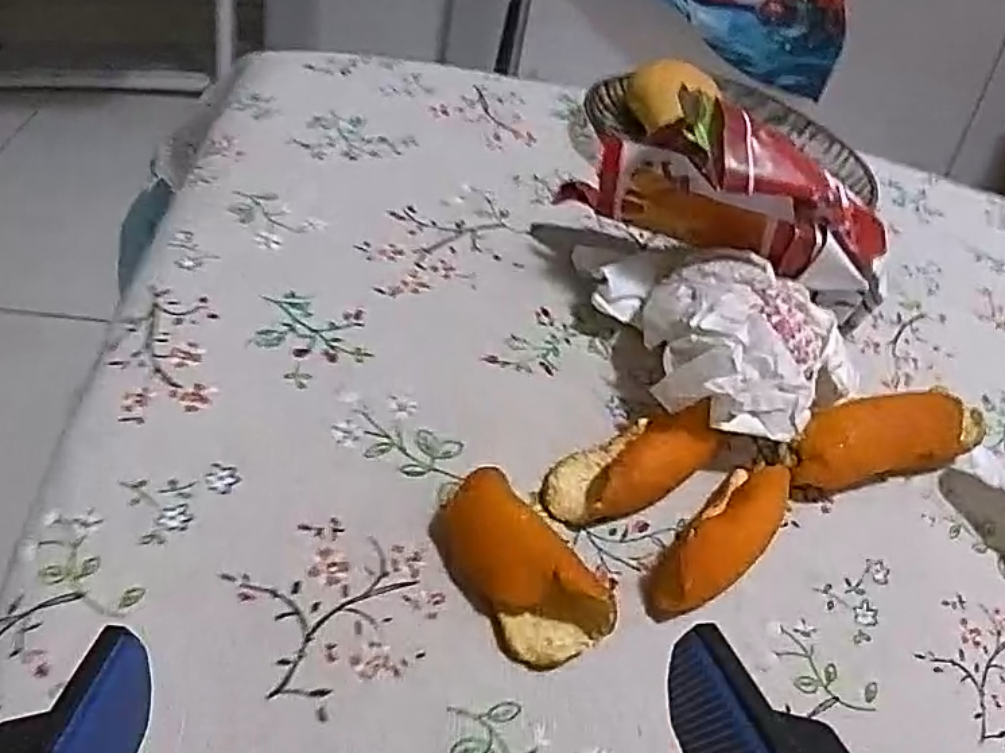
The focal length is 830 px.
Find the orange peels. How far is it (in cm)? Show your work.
Pixel: (526, 569)
Edge pixels: (442, 500), (591, 648)
Apparent size = √((591 − 442)² + (648 − 500)²) = 210 px
True size ≈ 5.3 cm
Distance = focal length × true size ÷ apparent size = 830 × 5.3 ÷ 210 = 20.9 cm
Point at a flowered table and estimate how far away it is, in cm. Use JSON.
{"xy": [194, 383], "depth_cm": 24.0}
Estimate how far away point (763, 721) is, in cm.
8.7
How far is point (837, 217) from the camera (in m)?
0.244
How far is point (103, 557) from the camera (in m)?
0.197
